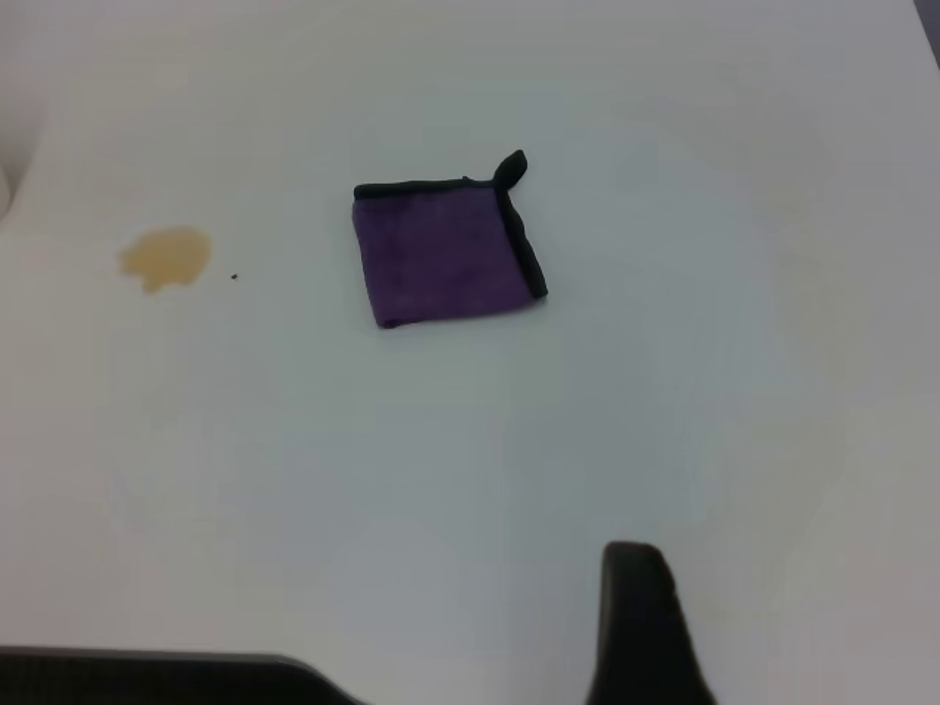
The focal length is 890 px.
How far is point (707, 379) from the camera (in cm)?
54.6
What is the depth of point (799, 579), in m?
0.481
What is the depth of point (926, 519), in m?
0.500
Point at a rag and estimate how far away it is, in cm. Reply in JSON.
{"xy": [445, 254], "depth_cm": 59.0}
